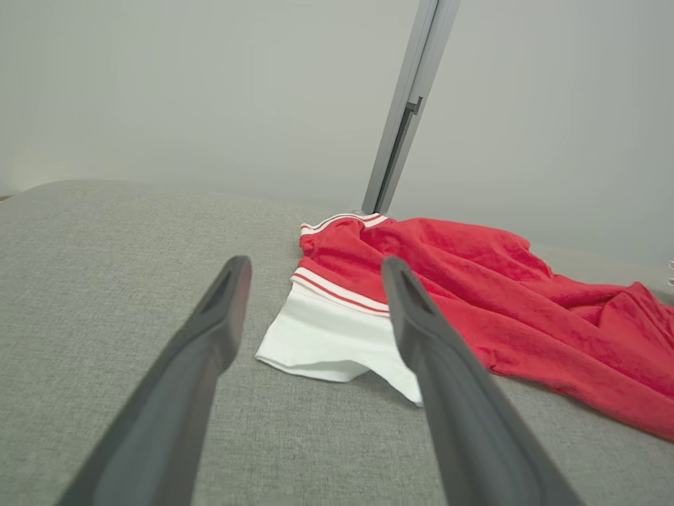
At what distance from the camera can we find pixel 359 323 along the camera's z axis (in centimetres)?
26.8

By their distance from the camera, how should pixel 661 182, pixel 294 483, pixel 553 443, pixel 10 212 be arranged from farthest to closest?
pixel 661 182
pixel 10 212
pixel 553 443
pixel 294 483

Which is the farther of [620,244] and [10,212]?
[620,244]

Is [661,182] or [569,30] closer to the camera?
[569,30]

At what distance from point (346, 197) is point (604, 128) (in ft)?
1.887

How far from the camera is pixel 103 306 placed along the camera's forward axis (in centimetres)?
24.8

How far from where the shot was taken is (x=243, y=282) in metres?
0.095

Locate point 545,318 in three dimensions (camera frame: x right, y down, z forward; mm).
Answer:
(177, 55, 296)

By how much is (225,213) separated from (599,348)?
393 mm

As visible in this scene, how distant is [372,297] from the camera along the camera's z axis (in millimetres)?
300

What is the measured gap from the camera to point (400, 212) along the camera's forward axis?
818mm

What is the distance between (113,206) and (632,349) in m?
0.521

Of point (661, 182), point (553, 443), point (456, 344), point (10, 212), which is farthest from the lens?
point (661, 182)

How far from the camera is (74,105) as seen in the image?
0.649 m

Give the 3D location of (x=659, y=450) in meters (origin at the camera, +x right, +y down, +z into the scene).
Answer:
(0.233, 0.143, 0.245)

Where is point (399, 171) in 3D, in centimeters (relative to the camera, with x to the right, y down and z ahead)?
(14.1, -18.3, 77.1)

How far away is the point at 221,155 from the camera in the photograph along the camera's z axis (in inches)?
28.39

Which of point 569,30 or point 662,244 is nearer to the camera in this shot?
point 569,30

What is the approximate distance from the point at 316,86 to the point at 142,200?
0.414 metres

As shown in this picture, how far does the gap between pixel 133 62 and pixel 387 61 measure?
0.481 m

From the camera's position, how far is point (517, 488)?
51 millimetres

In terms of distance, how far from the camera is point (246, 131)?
696 millimetres

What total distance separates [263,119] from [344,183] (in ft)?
0.720
